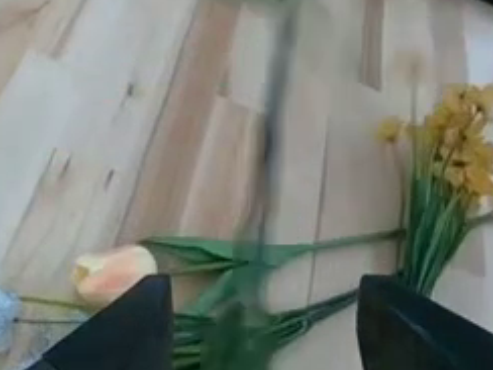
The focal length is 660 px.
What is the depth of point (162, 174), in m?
0.421
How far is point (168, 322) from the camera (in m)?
0.091
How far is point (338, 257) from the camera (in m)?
0.432
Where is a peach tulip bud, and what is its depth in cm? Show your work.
Location: (112, 269)
Endpoints: (76, 292), (141, 248)
Size in pixels = sqrt((141 - 76)^2 + (292 - 248)^2) = 78 px
Real size ≈ 4.2 cm
Distance from the camera = focal length * real size / size in pixels = 660 * 4.2 / 78 = 35.5 cm
